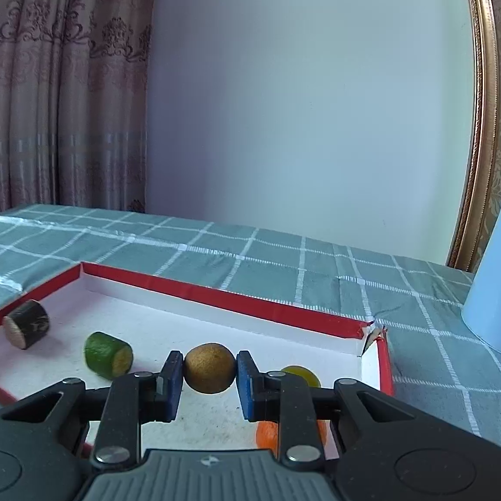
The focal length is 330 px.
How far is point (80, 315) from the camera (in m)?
0.311
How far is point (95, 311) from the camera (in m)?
0.319
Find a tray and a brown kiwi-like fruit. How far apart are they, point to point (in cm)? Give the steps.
Tray: pixel (158, 314), depth: about 32.3 cm
Brown kiwi-like fruit: pixel (208, 365), depth: about 12.5 cm
Offset in the image plane: about 5.1 cm
Depth offset = 32.3 - 12.5 = 19.8 cm
Total distance = sqrt(offset in the image plane^2 + depth offset^2) = sqrt(5.1^2 + 19.8^2) = 20.4 cm
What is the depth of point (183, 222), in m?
0.619
